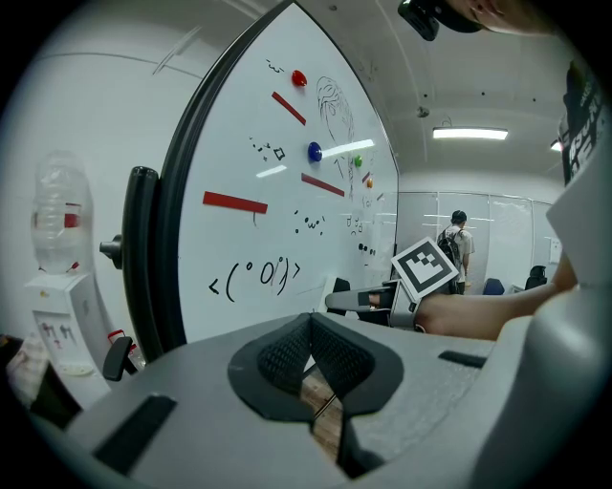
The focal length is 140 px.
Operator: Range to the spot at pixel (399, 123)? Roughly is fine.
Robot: ~179 cm
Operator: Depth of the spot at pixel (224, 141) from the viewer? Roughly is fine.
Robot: ~10 cm
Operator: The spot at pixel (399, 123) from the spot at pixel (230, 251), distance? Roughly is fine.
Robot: ~312 cm
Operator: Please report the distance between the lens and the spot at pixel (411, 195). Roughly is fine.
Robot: ~254 cm
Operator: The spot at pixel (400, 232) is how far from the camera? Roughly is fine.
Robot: ~267 cm
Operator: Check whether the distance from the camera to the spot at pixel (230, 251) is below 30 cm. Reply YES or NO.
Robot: YES
